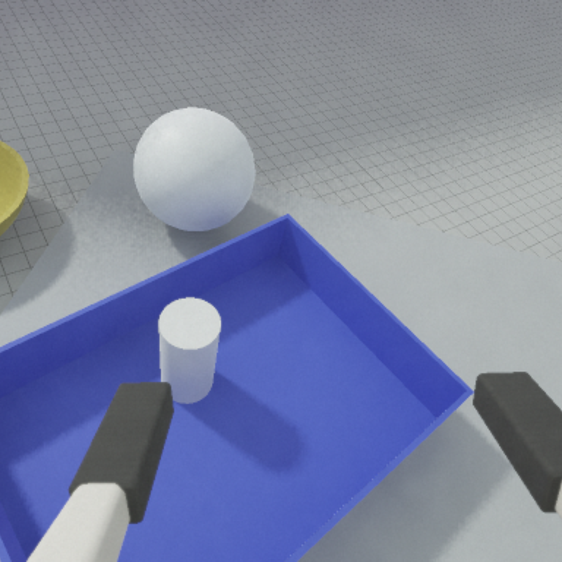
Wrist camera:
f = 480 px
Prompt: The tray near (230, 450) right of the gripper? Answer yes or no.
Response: No.

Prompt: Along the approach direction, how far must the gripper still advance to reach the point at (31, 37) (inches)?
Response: 14.0 in or so.

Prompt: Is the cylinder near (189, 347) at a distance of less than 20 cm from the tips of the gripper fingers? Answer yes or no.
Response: Yes.

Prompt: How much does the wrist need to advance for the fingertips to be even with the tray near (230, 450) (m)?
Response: About 0.077 m.

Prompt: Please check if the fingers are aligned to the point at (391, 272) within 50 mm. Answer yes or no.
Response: No.

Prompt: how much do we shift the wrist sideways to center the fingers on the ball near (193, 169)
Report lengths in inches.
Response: 1.9 in to the left or so.

